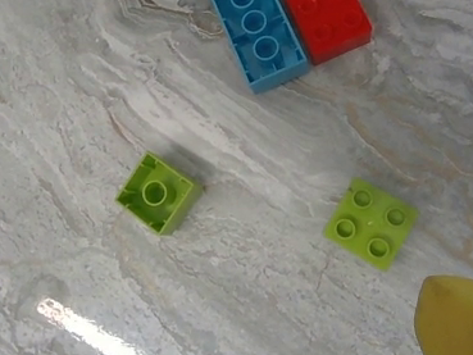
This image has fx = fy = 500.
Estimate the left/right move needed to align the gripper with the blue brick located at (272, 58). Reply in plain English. 4.8 cm right, roughly.
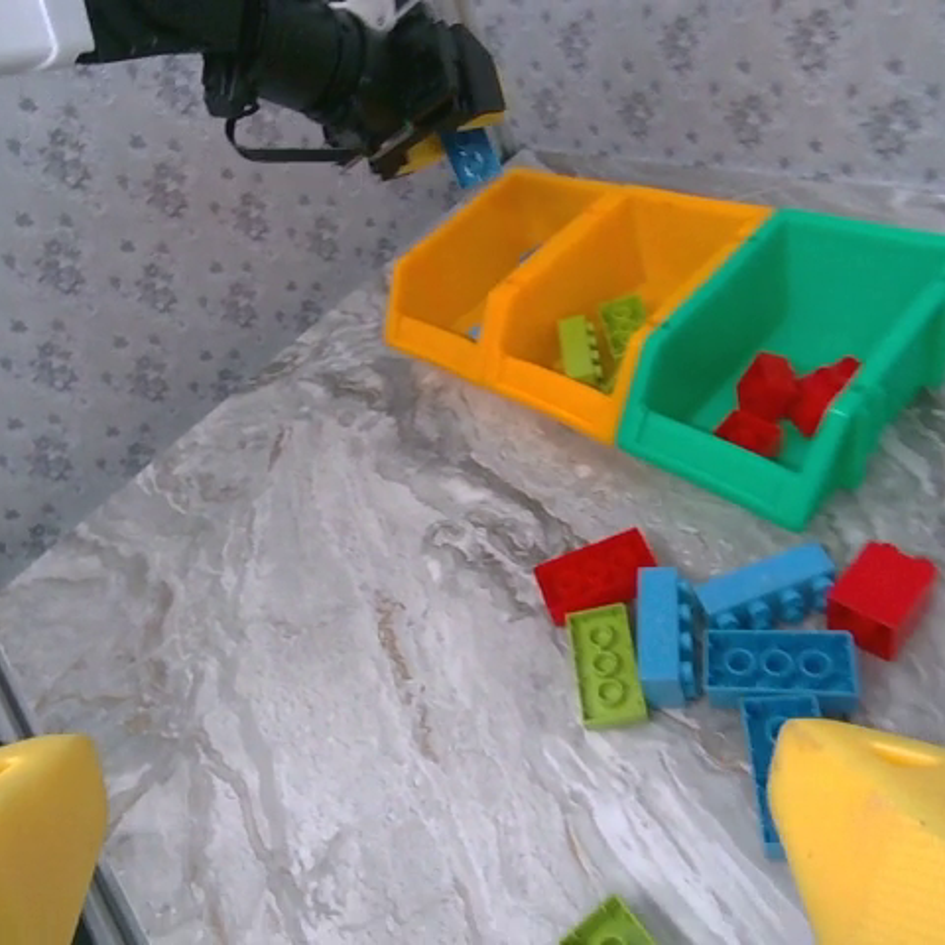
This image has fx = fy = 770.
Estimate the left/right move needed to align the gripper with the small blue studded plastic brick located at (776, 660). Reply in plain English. 16.3 cm right, roughly.
